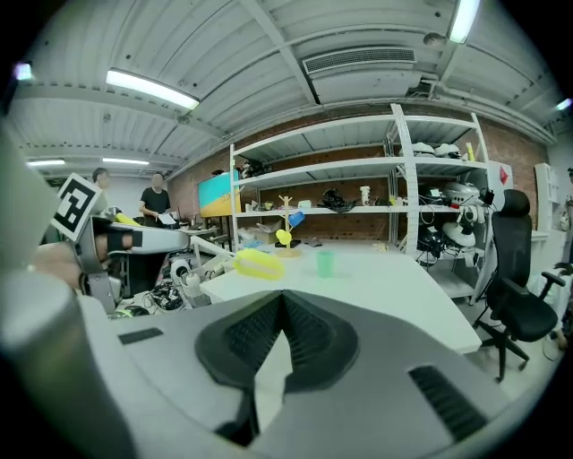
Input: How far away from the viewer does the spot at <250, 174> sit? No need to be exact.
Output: approximately 155 cm
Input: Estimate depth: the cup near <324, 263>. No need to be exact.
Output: approximately 46 cm
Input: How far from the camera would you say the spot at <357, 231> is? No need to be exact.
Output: approximately 169 cm
